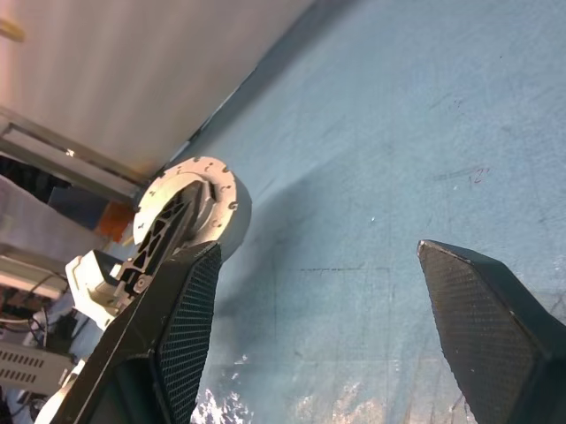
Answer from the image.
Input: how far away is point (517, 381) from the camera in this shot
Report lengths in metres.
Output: 0.064
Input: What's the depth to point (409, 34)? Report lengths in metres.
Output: 0.294
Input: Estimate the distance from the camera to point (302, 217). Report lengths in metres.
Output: 0.294
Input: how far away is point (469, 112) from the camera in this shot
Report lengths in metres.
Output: 0.207
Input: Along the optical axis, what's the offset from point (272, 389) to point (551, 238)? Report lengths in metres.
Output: -0.085
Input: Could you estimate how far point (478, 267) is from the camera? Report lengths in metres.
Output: 0.077
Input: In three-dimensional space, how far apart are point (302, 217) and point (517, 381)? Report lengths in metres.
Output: 0.232
